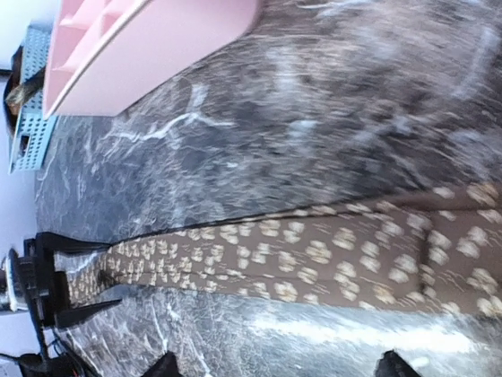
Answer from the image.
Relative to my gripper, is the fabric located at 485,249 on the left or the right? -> right
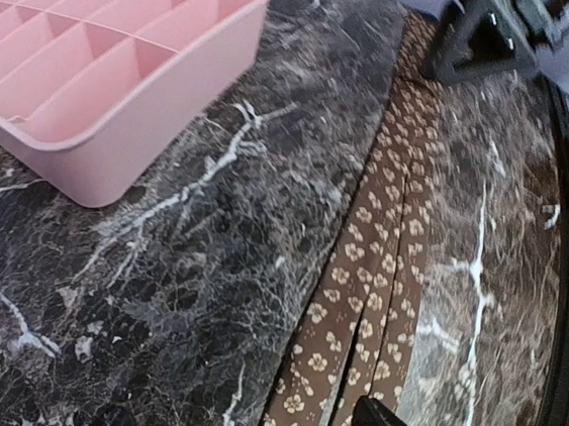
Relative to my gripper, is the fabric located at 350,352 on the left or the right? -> right
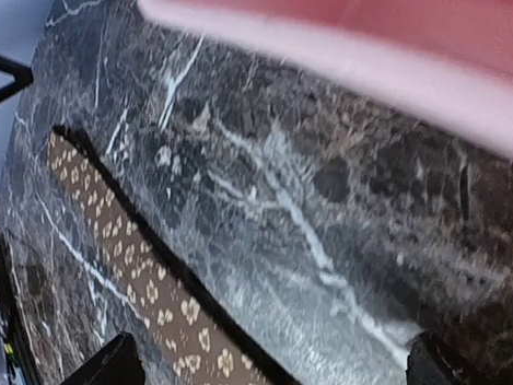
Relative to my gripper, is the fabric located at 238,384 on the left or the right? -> left
